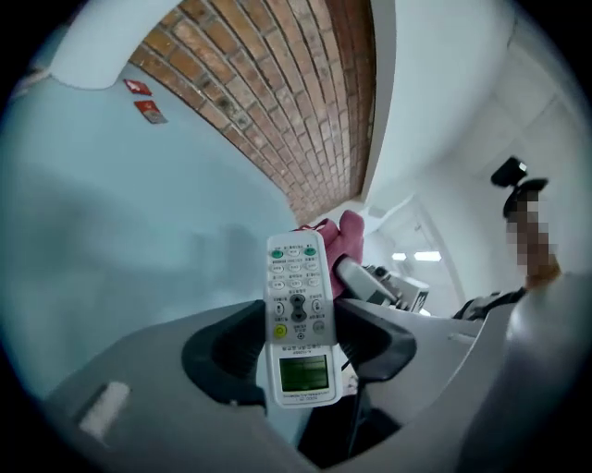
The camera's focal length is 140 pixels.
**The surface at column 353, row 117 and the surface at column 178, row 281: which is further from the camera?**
surface at column 353, row 117

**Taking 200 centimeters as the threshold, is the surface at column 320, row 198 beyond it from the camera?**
no

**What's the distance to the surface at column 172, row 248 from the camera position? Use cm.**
12.9

